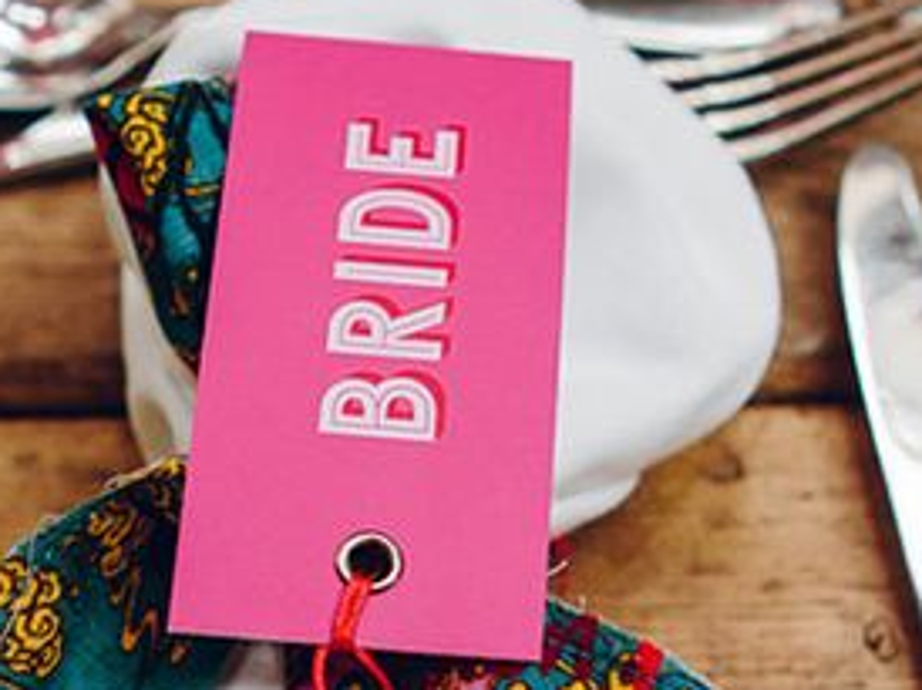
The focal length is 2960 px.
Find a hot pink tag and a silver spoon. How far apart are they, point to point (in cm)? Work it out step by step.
Hot pink tag: pixel (381, 345), depth ≈ 38.8 cm
Silver spoon: pixel (95, 28), depth ≈ 50.8 cm
Difference in the image plane ≈ 8.3 cm
Depth difference = 50.8 − 38.8 = 12.0 cm
Distance = √(difference in the image plane² + depth difference²) = √(8.3² + 12.0²) = 14.6 cm
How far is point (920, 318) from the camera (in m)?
0.466
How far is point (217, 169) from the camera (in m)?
0.396
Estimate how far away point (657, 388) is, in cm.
41.1
